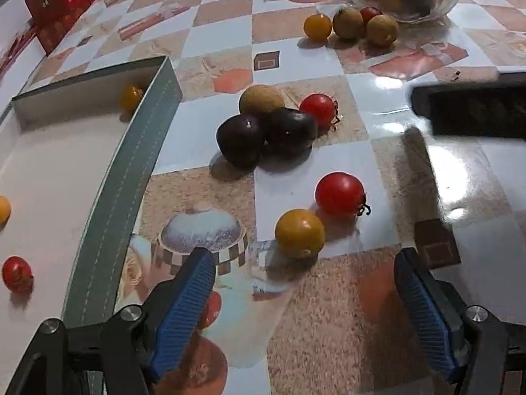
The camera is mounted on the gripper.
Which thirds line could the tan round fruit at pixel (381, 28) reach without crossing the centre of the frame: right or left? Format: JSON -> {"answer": "right"}
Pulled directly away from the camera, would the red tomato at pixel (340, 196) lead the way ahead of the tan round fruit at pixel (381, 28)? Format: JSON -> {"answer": "no"}
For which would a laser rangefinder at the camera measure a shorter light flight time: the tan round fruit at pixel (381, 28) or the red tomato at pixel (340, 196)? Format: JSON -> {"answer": "the red tomato"}
